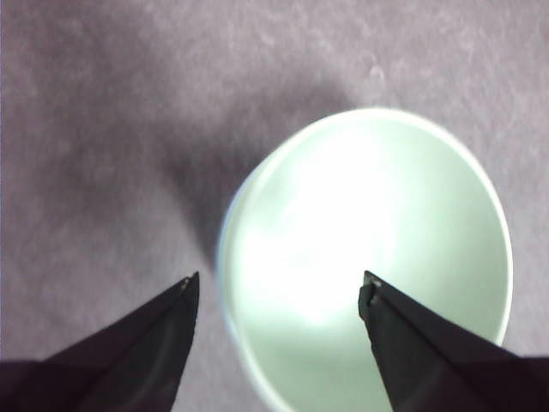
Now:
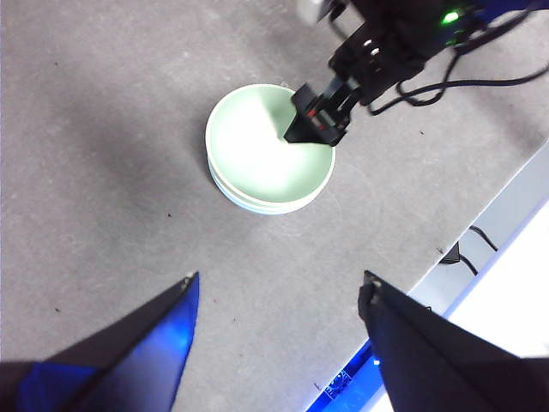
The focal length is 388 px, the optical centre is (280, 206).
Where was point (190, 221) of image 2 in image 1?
hidden
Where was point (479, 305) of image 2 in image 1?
out of view
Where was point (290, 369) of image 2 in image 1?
out of view
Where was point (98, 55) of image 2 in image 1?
out of view
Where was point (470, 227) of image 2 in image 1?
out of view
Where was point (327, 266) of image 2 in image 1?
out of view
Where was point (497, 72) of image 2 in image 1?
out of view
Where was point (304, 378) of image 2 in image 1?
out of view
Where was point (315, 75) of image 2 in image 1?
[434, 62]
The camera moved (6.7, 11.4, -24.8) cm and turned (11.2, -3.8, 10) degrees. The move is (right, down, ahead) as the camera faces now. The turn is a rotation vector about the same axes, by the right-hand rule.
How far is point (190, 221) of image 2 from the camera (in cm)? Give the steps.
Match in image 1: hidden, so can't triangulate
Depth ≈ 44.8 cm
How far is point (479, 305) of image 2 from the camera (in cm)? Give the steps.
Match in image 1: out of view, so can't triangulate
Depth ≈ 47.0 cm
